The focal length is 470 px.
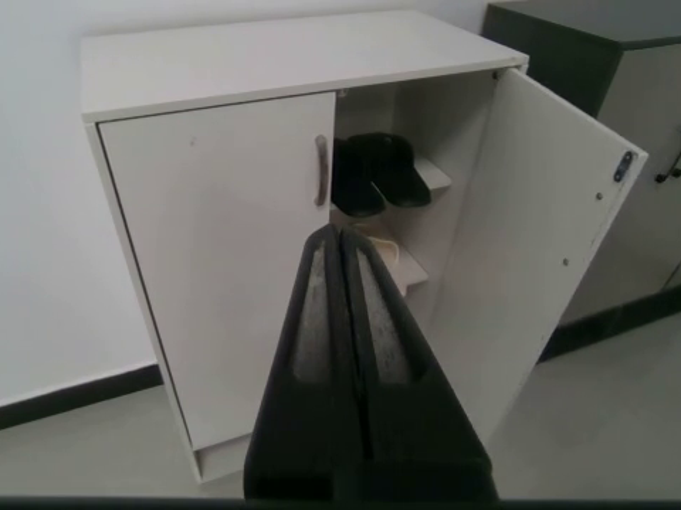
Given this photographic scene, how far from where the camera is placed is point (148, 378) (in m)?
0.991

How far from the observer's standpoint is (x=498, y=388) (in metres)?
0.756

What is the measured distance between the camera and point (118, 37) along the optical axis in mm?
574

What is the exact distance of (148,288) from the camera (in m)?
0.515

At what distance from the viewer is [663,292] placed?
1211 mm

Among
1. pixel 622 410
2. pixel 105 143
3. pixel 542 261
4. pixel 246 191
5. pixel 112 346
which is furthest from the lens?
pixel 622 410

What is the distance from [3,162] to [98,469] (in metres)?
0.609

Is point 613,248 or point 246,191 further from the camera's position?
point 613,248

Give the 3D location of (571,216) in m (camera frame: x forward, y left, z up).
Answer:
(0.549, -0.259, 0.044)

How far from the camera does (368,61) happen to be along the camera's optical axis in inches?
20.41

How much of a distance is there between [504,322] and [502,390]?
0.124 m

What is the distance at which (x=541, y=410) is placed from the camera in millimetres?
1074

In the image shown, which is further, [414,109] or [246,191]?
[414,109]

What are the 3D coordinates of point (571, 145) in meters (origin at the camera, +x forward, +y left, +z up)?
(0.528, -0.249, 0.119)

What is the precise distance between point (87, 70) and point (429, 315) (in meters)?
0.675

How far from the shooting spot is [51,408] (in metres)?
0.928

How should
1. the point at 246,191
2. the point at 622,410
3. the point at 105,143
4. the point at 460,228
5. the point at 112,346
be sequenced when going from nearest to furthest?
the point at 105,143 < the point at 246,191 < the point at 460,228 < the point at 112,346 < the point at 622,410

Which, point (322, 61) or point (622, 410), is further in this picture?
point (622, 410)

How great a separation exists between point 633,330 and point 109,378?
128.6 cm

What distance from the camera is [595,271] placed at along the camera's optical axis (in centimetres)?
95.4

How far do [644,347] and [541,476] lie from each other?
495 mm

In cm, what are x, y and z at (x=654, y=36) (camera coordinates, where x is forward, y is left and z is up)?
(64.4, -40.7, 28.5)

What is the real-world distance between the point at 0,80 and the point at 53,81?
0.061m
